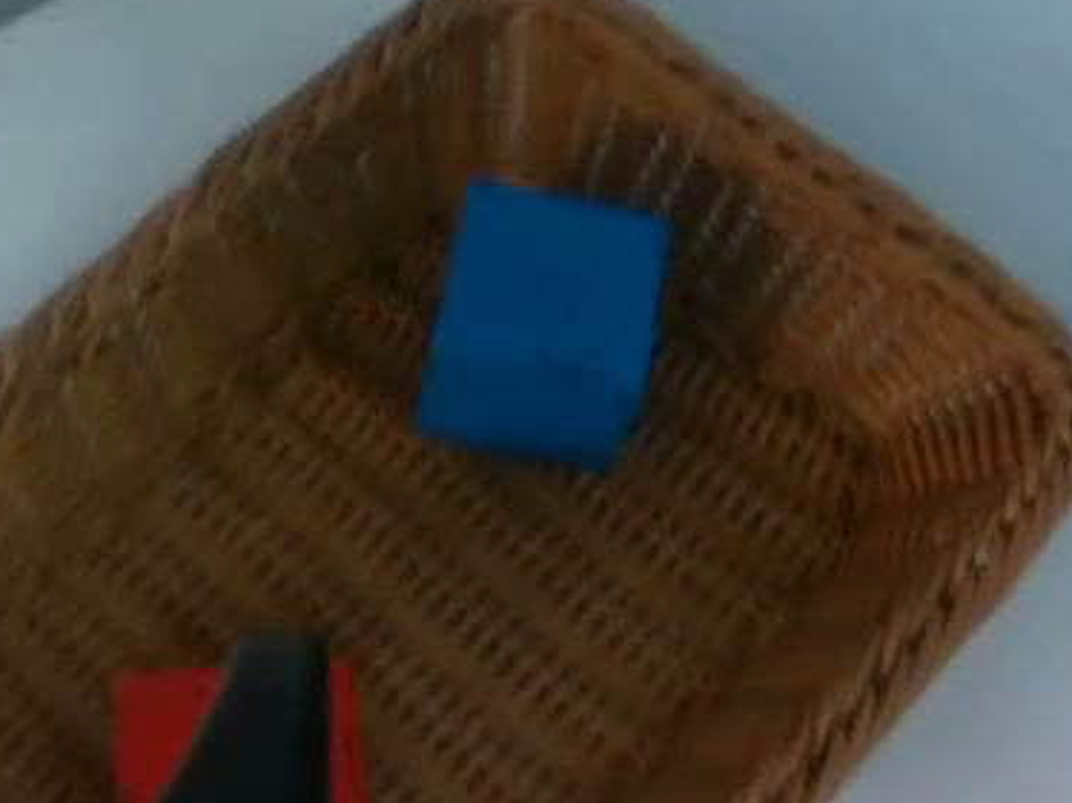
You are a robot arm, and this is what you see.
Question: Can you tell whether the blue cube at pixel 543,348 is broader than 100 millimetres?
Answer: No.

